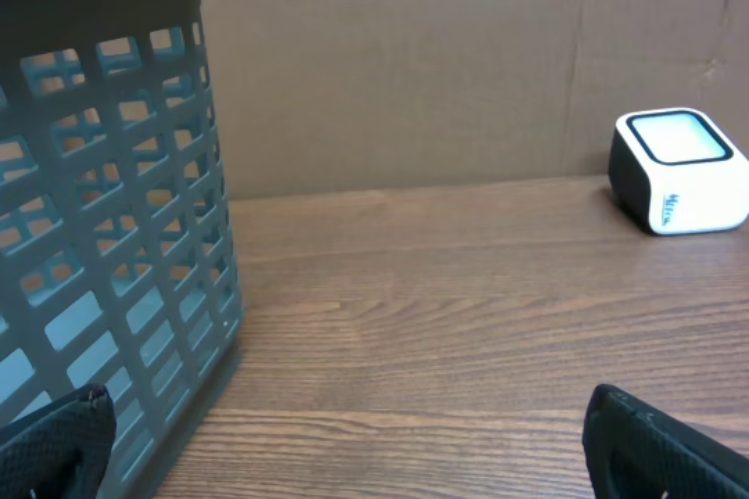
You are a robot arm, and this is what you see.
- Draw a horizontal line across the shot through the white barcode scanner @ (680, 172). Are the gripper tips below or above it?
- below
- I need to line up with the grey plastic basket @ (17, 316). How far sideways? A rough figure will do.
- left by 116 mm
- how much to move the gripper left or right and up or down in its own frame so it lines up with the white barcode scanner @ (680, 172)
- right by 305 mm; down by 42 mm
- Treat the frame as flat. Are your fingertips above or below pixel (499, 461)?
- above
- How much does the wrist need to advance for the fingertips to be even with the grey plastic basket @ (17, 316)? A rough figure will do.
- ~62 mm
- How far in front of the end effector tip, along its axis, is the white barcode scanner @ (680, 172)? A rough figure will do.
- ~323 mm
